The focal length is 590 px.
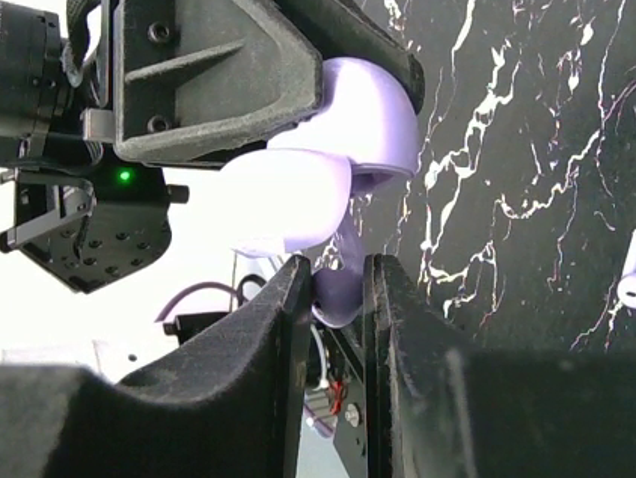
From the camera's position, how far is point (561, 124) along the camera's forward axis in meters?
0.28

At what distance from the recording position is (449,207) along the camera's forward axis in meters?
0.37

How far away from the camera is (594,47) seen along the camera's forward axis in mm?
254

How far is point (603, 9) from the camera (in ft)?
0.81

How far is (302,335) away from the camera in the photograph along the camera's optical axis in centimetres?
12.0

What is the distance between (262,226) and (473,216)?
0.799ft

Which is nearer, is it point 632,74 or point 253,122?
point 253,122

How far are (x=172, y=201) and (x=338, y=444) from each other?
0.36 metres

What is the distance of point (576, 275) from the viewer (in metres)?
0.28

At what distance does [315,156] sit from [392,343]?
4.9 cm

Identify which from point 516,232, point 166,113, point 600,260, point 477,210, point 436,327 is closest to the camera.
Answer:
point 436,327

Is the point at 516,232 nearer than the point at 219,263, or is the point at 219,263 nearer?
the point at 516,232

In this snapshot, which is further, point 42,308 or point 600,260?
point 42,308

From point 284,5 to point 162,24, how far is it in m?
0.04

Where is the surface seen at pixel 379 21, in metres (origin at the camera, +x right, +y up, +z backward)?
(0.045, 0.162, -0.430)

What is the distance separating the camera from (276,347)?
89 millimetres

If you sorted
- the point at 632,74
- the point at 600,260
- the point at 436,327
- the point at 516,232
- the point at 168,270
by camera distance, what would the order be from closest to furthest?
the point at 436,327 → the point at 632,74 → the point at 600,260 → the point at 516,232 → the point at 168,270

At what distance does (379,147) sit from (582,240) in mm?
190

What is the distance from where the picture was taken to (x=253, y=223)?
13.2cm

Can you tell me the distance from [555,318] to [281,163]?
22.2 cm

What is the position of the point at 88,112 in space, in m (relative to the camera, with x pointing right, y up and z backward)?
(-0.071, 0.039, -0.187)

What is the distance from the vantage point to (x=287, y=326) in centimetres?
9.8

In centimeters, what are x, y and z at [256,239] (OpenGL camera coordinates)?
(-1.3, 0.0, -13.3)
